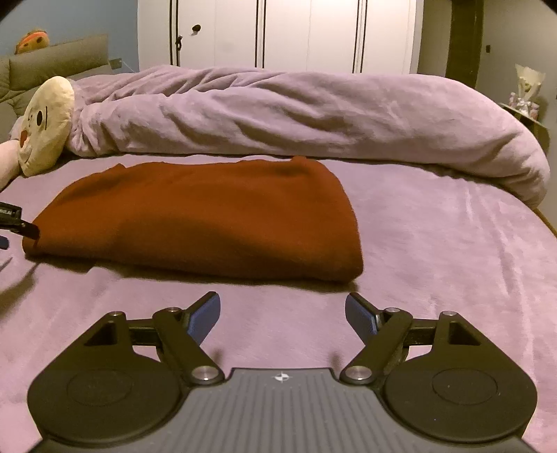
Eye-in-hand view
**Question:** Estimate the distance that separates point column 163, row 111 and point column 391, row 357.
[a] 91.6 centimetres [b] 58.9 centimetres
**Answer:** b

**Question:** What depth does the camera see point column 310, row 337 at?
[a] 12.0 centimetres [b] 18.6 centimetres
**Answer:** b

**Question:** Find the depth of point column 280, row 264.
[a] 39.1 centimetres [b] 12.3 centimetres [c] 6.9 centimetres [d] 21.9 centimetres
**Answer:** d

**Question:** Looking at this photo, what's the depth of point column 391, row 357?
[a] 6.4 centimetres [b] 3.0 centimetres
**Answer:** a

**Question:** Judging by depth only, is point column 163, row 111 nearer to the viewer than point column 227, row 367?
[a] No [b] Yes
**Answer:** a

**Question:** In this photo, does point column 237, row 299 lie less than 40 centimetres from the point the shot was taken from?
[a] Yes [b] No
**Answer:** a

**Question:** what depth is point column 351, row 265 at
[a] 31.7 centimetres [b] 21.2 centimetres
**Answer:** b

